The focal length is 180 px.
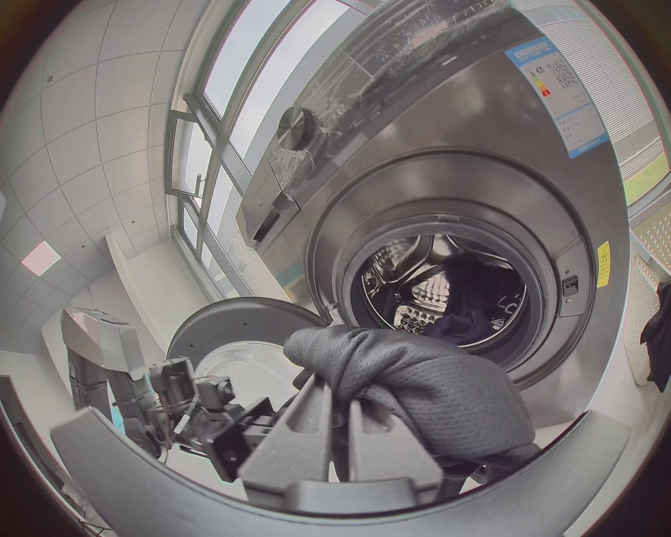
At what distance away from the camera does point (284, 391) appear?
0.272 m

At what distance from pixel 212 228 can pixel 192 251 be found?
4.773 ft

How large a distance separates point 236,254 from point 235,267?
0.943ft

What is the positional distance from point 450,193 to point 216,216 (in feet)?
8.647

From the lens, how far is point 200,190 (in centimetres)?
189.0

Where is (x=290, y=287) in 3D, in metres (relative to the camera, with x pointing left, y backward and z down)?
(0.103, -0.403, 0.043)

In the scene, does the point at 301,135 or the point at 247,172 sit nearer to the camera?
the point at 301,135

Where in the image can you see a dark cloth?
[661,343]

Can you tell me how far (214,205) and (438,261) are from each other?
2.487 metres

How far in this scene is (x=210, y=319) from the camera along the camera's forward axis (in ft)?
0.970

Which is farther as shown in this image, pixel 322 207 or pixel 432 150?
pixel 322 207

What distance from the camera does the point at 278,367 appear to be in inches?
11.73

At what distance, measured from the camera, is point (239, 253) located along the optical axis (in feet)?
7.204

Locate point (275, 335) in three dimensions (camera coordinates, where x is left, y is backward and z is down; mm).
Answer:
(115, -325, 129)

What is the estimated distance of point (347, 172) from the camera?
7.84 inches

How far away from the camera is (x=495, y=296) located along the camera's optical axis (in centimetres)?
37.8

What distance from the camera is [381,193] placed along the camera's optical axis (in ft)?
0.654

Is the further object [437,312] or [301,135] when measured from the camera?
[437,312]
